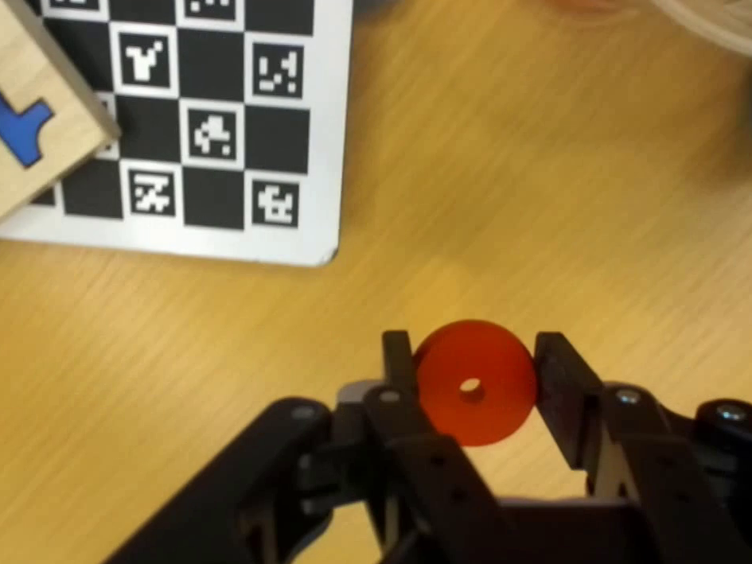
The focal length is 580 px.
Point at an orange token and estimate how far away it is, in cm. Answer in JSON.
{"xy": [484, 367], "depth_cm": 16.2}
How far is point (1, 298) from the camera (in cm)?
21.6
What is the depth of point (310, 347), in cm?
22.3
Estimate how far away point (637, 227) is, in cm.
20.7
